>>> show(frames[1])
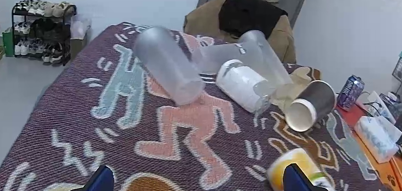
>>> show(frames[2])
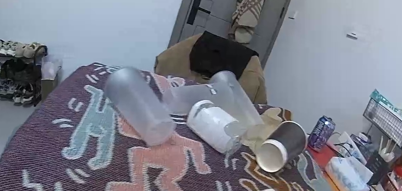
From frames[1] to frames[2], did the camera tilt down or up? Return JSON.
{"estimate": "up"}
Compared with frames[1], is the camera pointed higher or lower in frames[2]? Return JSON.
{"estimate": "higher"}
